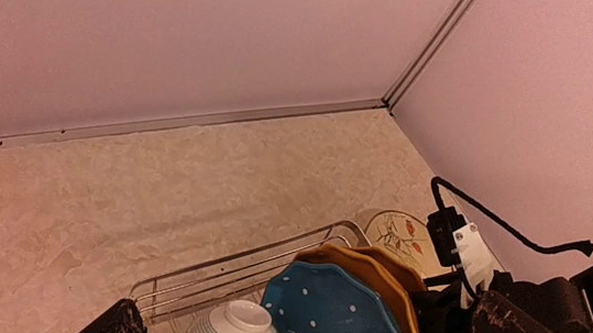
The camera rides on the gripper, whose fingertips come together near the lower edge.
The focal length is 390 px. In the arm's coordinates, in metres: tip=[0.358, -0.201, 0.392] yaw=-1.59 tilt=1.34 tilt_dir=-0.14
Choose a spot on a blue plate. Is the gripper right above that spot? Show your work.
Blue plate: pixel (339, 332)
Going straight down, the gripper lands: below the picture
Offset right in the picture ≈ 0.156 m
Offset up in the picture ≈ 0.096 m
Picture right, in the arm's axes = (cos(yaw), sin(yaw)) = (cos(-1.59), sin(-1.59)) = (-0.019, -1.000)
Picture up, in the arm's axes = (-sin(yaw), cos(yaw)) = (1.000, -0.019)
Move = offset right × picture right + offset up × picture up = 0.156 × (-0.019, -1.000) + 0.096 × (1.000, -0.019) = (0.093, -0.158) m
New position = tip + move = (0.358, -0.201) + (0.093, -0.158) = (0.451, -0.359) m
Length of the move = √(0.093² + (-0.158)²) = 0.183 m
Lined up (within 0.02 m)? 0.183 ≥ 0.02, so no
